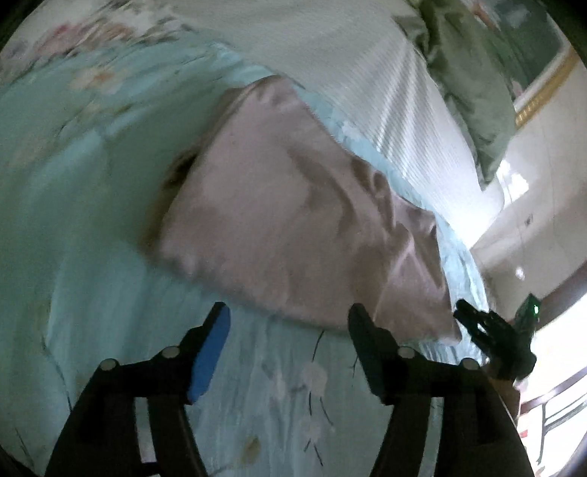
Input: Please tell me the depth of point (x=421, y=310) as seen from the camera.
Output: 0.281 m.
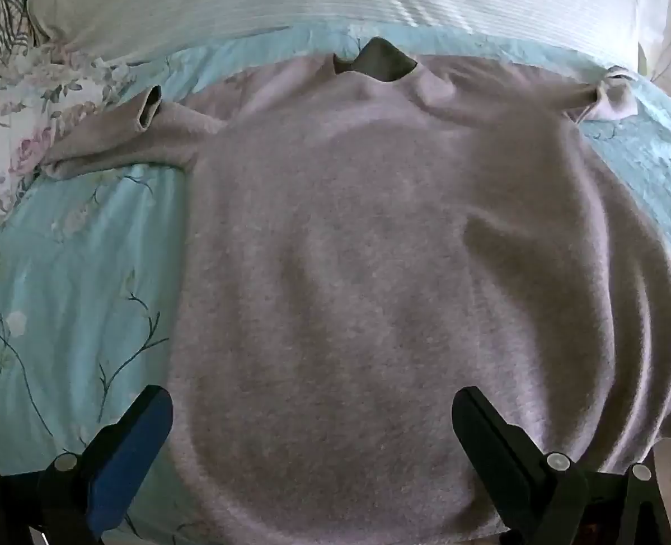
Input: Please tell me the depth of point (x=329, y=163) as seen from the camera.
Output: 0.297 m.
